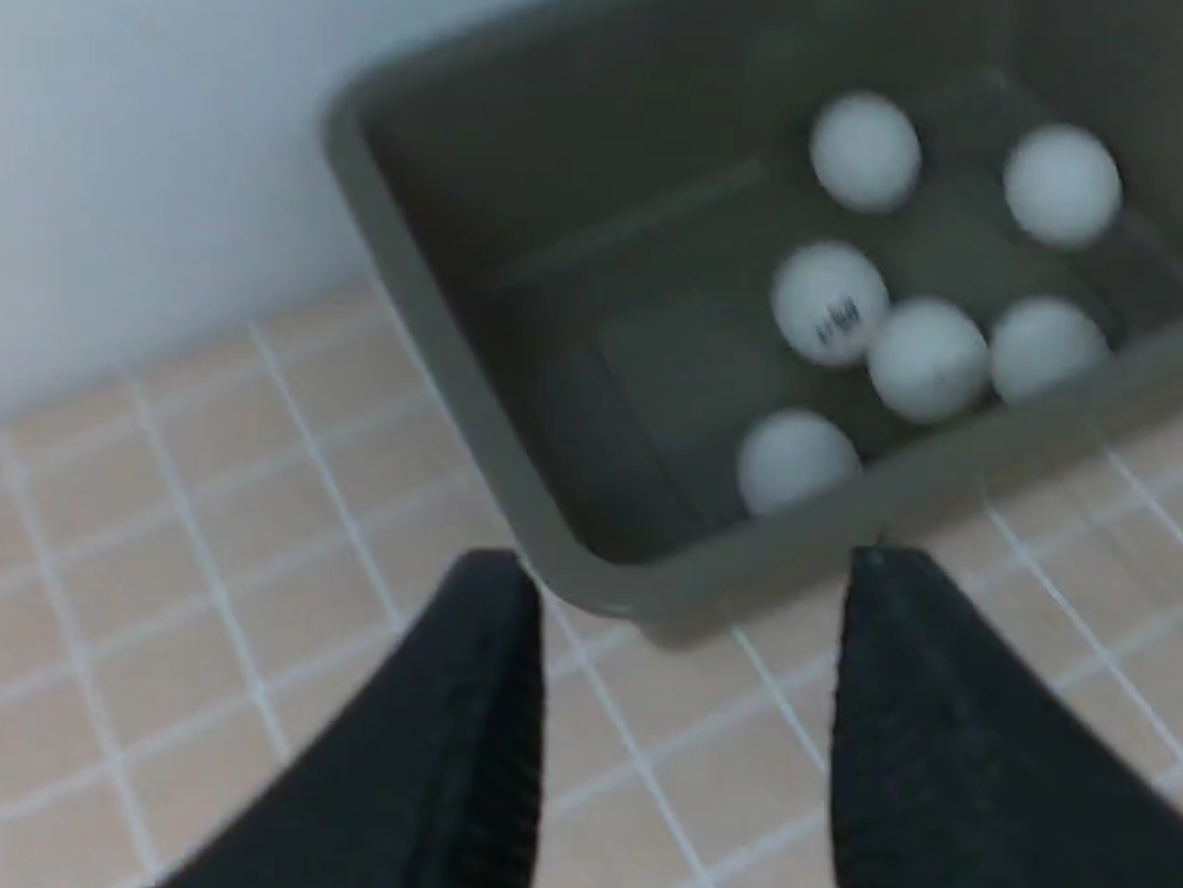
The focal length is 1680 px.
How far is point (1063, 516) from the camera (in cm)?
56.8
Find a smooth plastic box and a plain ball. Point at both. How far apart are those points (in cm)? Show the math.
Smooth plastic box: at (575, 149), depth ≈ 61.5 cm
Plain ball: at (1063, 187), depth ≈ 61.1 cm
Gap in the image plane ≈ 17.8 cm
Depth gap = 61.5 - 61.1 = 0.4 cm
Distance = √(gap in the image plane² + depth gap²) = √(17.8² + 0.4²) = 17.8 cm
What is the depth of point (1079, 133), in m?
0.630
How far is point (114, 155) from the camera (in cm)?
56.4
